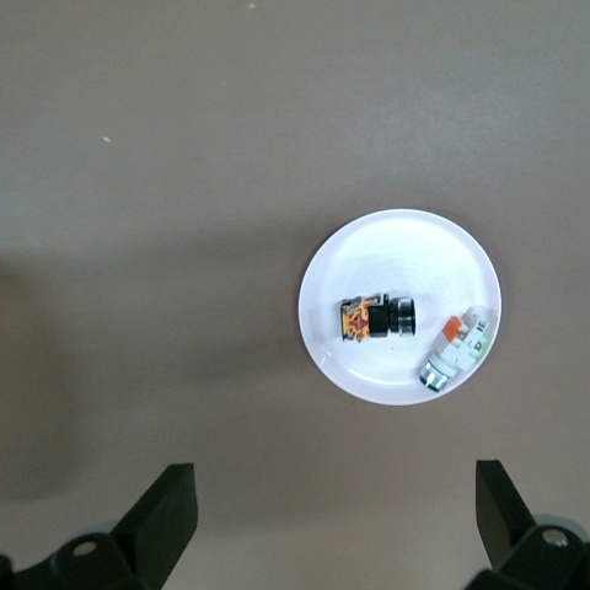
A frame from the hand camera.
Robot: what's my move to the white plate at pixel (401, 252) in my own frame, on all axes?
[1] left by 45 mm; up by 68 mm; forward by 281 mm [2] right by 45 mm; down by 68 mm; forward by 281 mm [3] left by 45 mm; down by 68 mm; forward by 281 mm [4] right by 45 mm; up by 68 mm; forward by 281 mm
4
